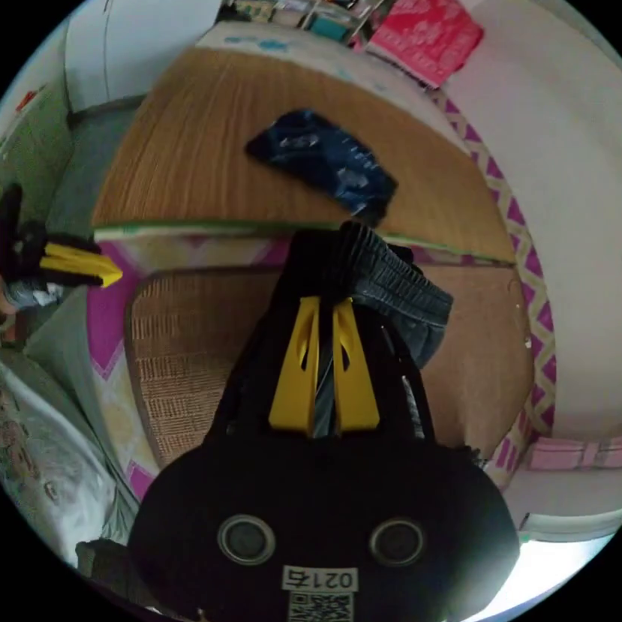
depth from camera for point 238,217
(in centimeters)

~43.7 centimeters

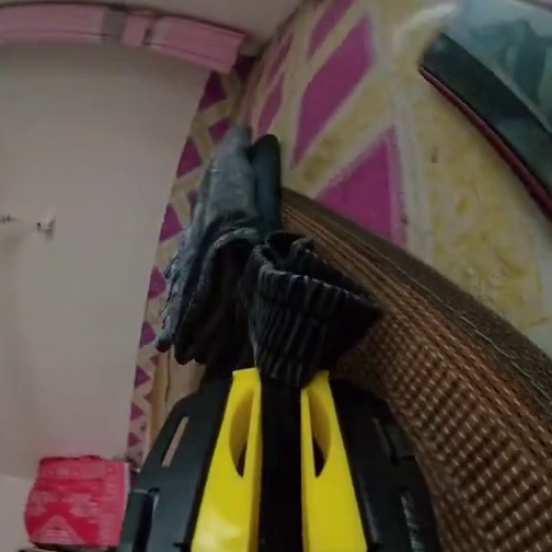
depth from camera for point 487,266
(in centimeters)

~22.9 centimeters

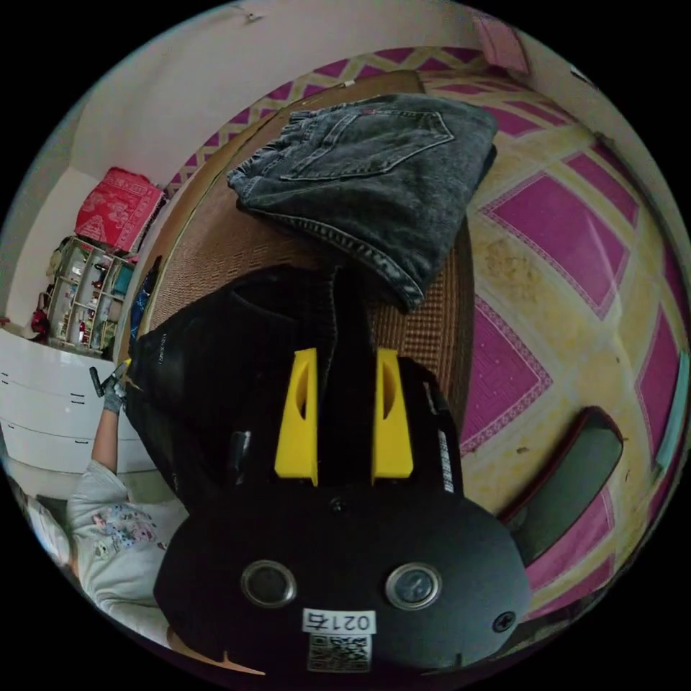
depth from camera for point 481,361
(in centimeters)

~22.5 centimeters

